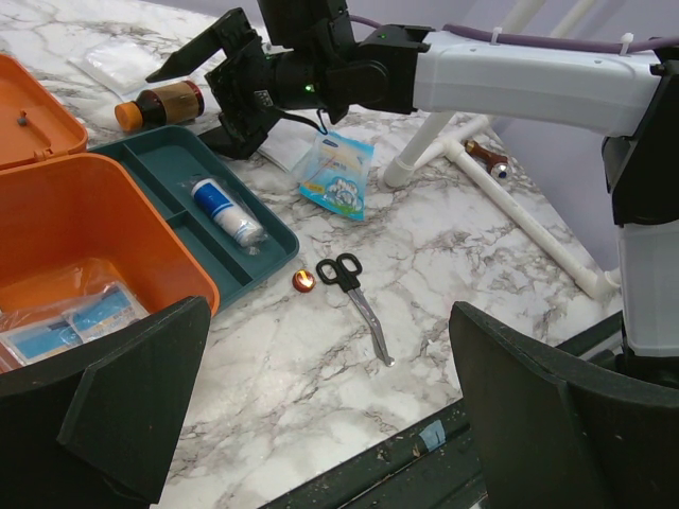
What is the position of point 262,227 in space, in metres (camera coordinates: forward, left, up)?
(0.457, 0.088, 0.035)

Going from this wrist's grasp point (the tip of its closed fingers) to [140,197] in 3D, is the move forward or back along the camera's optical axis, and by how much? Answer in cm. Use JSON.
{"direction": "forward", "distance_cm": 14.7}

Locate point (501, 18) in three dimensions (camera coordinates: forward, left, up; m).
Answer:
(0.905, -0.350, 0.531)

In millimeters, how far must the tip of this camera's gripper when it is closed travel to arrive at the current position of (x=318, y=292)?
327

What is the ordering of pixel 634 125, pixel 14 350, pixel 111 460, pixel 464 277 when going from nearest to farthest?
pixel 111 460
pixel 14 350
pixel 634 125
pixel 464 277

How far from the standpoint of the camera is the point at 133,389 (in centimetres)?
9.7

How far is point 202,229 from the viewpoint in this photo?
43.5 cm

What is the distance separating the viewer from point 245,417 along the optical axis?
36.6cm

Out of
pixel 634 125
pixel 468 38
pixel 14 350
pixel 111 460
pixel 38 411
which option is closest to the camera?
pixel 38 411

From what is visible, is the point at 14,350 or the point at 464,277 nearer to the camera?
the point at 14,350

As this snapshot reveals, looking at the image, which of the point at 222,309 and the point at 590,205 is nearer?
the point at 222,309

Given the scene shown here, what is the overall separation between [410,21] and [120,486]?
40.50 inches

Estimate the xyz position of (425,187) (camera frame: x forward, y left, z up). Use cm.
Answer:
(68.7, -13.8, 12.0)

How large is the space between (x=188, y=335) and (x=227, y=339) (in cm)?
27.9

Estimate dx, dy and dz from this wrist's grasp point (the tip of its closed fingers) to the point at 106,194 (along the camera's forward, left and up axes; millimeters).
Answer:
(172, 177, 69)

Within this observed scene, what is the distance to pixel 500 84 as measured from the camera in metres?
0.335

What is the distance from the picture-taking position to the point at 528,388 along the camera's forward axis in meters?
0.085

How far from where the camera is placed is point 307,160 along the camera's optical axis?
1.921 feet

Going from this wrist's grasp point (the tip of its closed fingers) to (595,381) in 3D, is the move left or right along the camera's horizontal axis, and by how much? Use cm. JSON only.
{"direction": "right", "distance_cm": 5.3}

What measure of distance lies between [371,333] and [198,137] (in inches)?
12.36

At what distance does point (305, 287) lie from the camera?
463 millimetres

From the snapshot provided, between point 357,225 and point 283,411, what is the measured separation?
271mm

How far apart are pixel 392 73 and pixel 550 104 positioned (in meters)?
0.131

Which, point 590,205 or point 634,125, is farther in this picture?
point 590,205

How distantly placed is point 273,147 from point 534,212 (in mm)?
528

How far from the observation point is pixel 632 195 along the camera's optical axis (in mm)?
342

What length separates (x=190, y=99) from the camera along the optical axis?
503 millimetres
